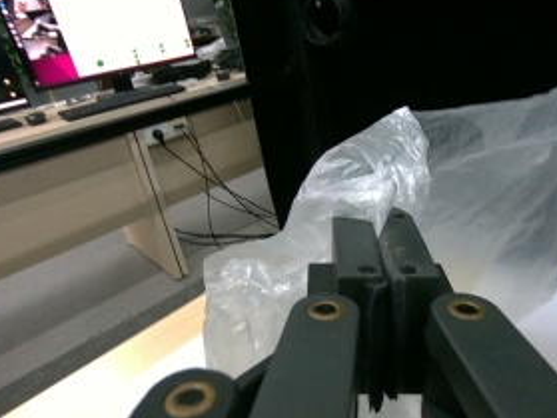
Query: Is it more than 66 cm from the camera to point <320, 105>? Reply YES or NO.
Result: YES.
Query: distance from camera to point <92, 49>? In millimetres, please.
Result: Around 1774 mm.
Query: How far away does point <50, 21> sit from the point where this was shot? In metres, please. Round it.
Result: Around 1.69 m.
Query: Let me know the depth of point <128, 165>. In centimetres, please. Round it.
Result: Around 172 cm.
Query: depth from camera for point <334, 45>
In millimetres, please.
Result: Around 1337 mm.
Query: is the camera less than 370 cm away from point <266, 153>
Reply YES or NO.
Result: YES.
